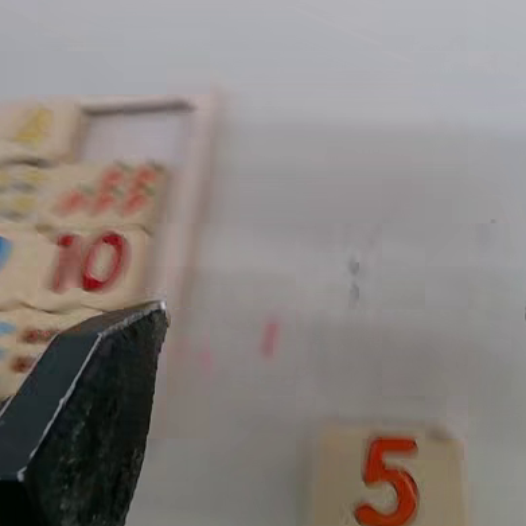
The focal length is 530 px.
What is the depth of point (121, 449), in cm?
7.7
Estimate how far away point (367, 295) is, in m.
0.147
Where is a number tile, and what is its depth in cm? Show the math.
Pixel: (386, 486)
Endpoints: (312, 489), (464, 499)
Apparent span = sqrt((464 - 312)^2 + (499 - 489)^2) = 152 px
Actual span: about 3.5 cm
Distance from the camera = focal length * actual span / apparent span = 530 * 3.5 / 152 = 12.2 cm
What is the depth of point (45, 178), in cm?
17.7
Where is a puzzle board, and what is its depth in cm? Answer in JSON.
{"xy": [10, 228], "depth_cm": 16.8}
